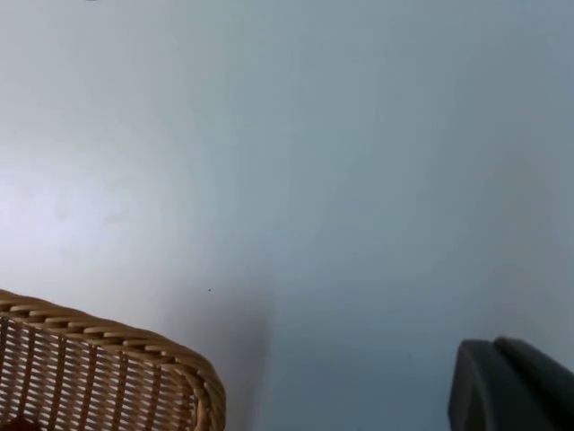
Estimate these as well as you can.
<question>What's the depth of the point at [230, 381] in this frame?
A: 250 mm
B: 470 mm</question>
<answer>B</answer>
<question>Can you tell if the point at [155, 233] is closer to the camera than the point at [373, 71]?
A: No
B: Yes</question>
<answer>A</answer>
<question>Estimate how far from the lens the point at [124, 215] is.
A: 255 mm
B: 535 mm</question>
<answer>B</answer>
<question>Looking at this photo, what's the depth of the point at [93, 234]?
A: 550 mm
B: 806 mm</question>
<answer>A</answer>
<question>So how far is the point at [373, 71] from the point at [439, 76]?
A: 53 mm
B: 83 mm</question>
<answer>A</answer>
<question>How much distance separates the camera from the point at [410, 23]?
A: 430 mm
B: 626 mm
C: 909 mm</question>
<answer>A</answer>
